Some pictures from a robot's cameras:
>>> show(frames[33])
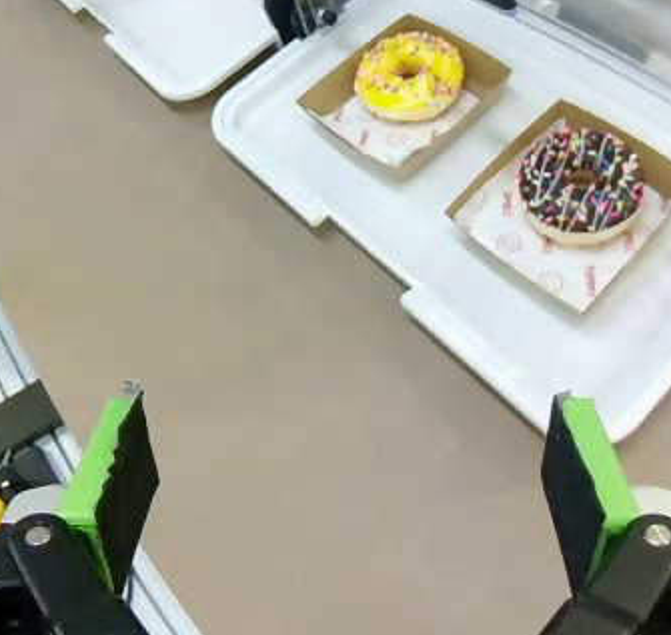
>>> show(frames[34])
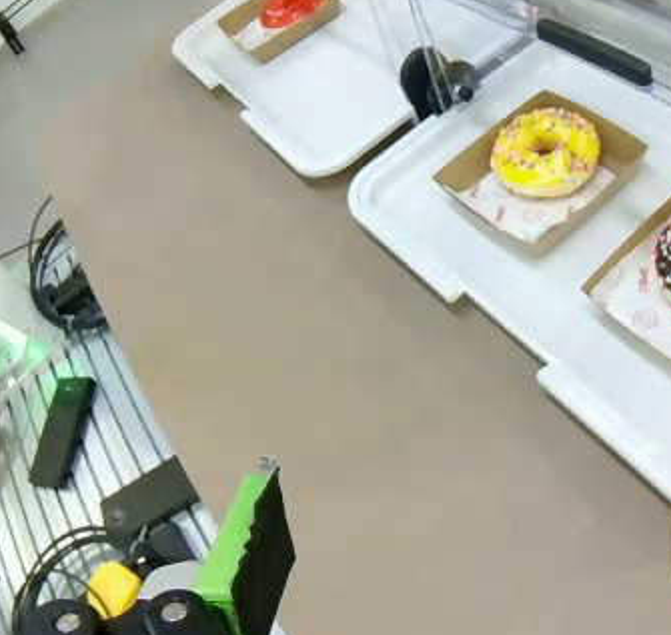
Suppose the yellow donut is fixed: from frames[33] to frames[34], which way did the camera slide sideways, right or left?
left
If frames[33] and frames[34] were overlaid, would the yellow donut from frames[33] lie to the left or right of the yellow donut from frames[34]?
left
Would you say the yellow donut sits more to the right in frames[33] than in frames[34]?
no
